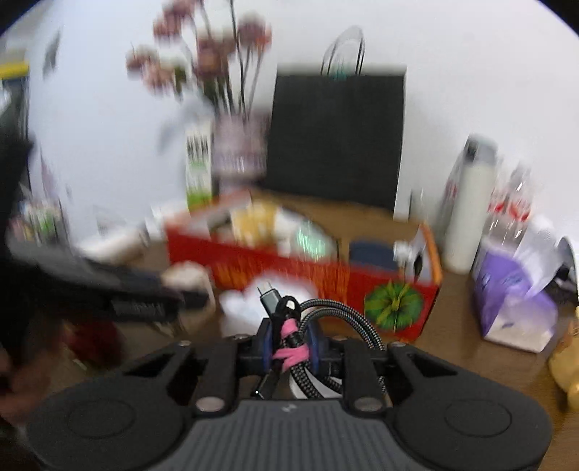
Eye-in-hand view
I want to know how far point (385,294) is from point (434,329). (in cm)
9.3 cm

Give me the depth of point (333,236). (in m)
Point (333,236) sits about 0.464 m away.

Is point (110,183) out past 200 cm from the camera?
No

